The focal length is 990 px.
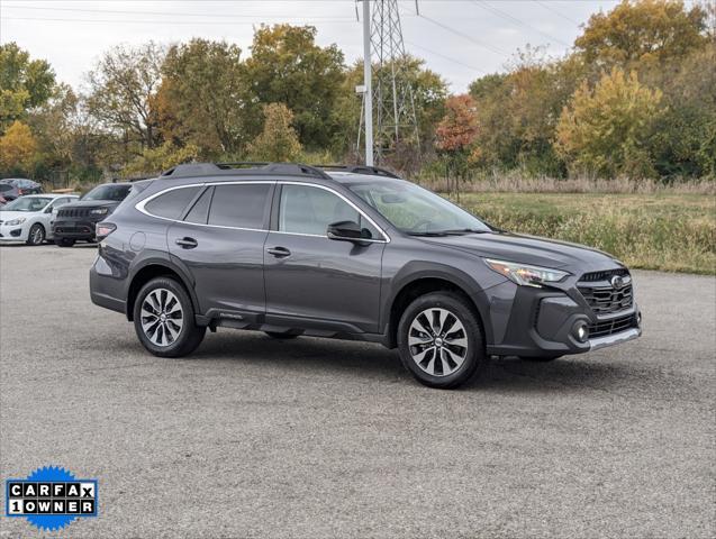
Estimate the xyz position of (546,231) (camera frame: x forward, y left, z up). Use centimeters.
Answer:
(2306, -441, 88)

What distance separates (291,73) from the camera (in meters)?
73.9

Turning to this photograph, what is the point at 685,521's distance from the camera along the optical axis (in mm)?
4820

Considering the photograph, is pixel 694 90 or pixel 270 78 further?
pixel 270 78

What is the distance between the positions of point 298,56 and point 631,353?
6741 centimetres

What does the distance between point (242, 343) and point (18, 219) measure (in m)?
20.8

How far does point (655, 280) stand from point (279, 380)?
1017 cm

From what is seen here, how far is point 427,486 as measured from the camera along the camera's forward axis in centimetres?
539

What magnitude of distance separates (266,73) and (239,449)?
6972cm

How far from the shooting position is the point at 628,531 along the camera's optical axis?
4668 millimetres

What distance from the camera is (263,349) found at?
10.1m

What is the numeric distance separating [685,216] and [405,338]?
58.7 ft

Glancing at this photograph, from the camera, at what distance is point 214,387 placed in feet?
26.7

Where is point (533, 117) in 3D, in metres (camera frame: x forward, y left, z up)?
(60.81, -10.80, 9.38)

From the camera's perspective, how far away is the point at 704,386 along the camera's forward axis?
8.05m

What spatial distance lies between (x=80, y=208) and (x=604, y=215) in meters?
13.9

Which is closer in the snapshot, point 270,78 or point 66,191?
point 66,191

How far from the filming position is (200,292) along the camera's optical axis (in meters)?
9.18

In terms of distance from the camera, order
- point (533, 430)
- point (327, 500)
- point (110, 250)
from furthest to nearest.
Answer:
point (110, 250) → point (533, 430) → point (327, 500)

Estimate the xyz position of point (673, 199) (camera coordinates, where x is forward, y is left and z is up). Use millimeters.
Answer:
(33562, -10737, 2388)

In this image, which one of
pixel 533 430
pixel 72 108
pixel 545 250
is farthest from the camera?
pixel 72 108

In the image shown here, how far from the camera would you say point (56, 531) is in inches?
188

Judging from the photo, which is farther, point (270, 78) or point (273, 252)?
point (270, 78)
